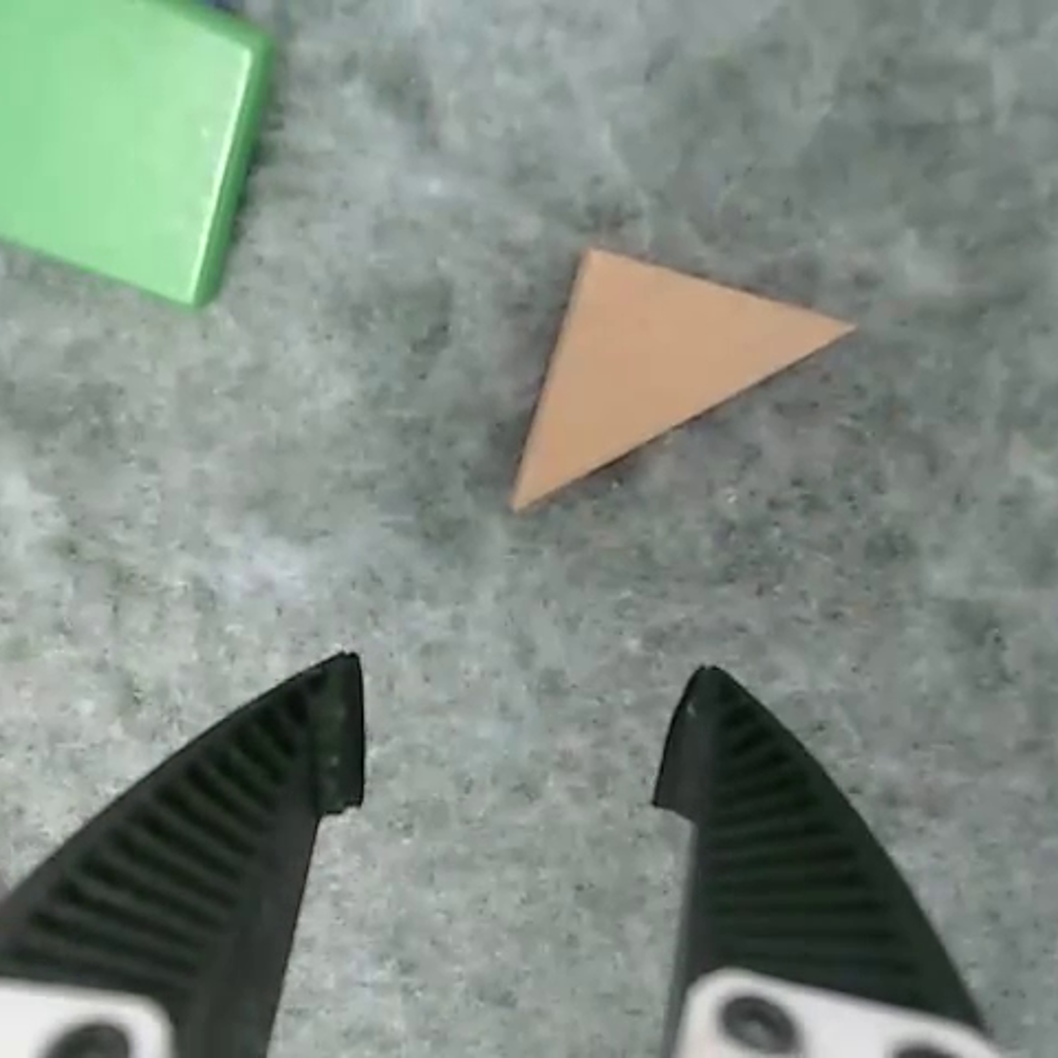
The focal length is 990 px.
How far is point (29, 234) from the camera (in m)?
0.128
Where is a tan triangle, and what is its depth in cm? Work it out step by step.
Position in the image: (660, 364)
Edges: (593, 250), (685, 421)
Span in pixels = sqrt((685 - 593)^2 + (421 - 250)^2) = 194 px
Real span: about 2.5 cm
Depth = focal length * real span / span in pixels = 990 * 2.5 / 194 = 12.8 cm
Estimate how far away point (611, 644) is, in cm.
14.4
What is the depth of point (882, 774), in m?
0.145
